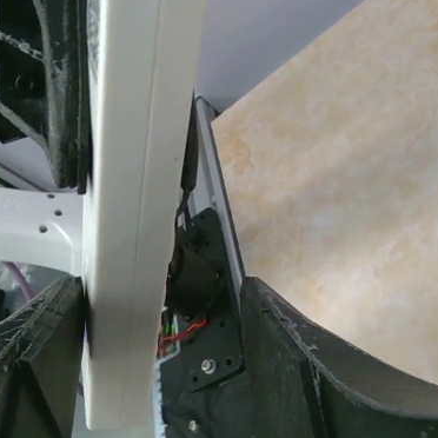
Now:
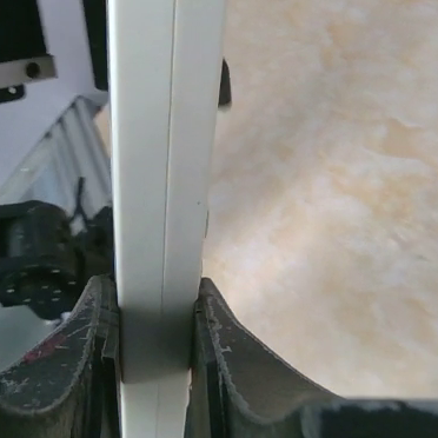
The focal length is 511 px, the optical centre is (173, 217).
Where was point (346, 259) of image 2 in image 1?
out of view
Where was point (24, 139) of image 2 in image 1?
hidden
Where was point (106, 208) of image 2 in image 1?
[208, 210]
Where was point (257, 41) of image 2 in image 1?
[396, 70]
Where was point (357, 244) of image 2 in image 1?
out of view
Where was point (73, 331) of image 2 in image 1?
on the gripper
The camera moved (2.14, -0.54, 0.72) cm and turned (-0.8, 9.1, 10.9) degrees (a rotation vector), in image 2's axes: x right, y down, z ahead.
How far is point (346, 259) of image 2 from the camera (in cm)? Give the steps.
Same point in image 1: out of view, so can't triangulate
Depth by eye ≈ 37.1 cm
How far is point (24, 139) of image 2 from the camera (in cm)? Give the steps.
Same point in image 1: hidden, so can't triangulate
Depth by eye ≈ 72.9 cm
